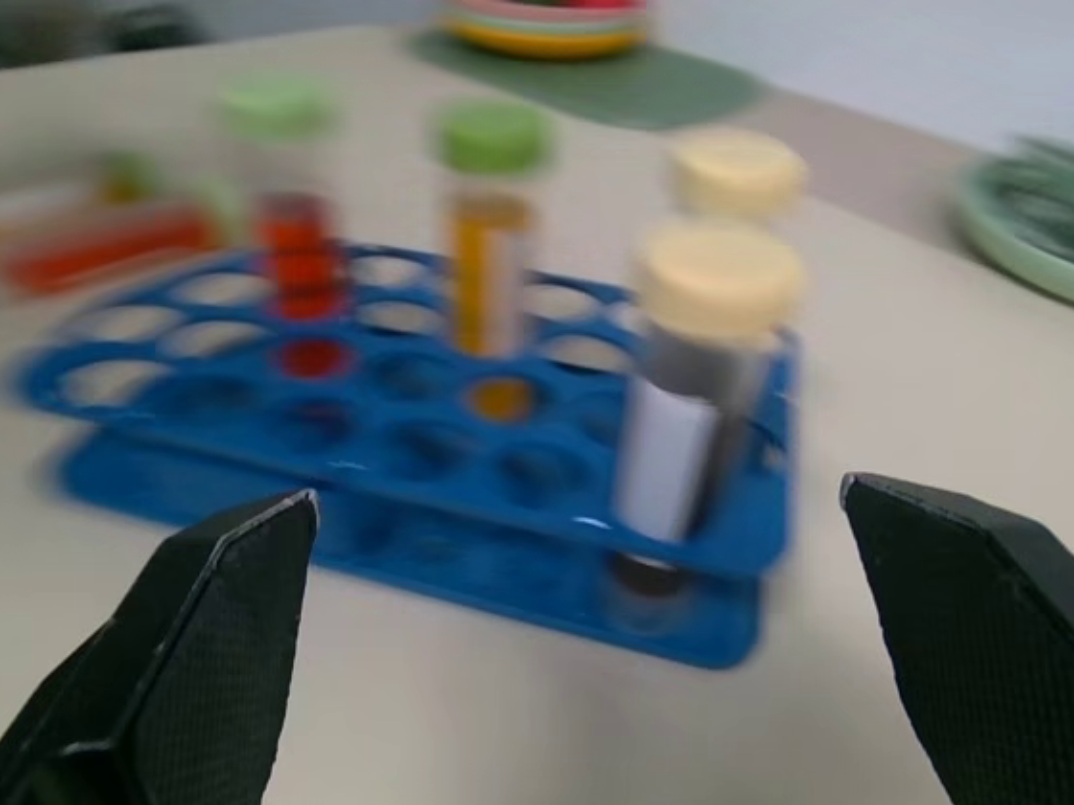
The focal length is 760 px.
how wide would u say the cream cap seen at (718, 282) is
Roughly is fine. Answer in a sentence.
A gripper closing on the cream cap seen at (718, 282) needs an opening of about 36 mm.
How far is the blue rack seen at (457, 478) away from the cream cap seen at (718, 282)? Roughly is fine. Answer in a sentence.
The blue rack seen at (457, 478) and the cream cap seen at (718, 282) sit about 91 mm from each other.
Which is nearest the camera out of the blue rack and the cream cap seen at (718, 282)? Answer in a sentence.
Between the blue rack and the cream cap seen at (718, 282), the one that comes first in depth is the cream cap.
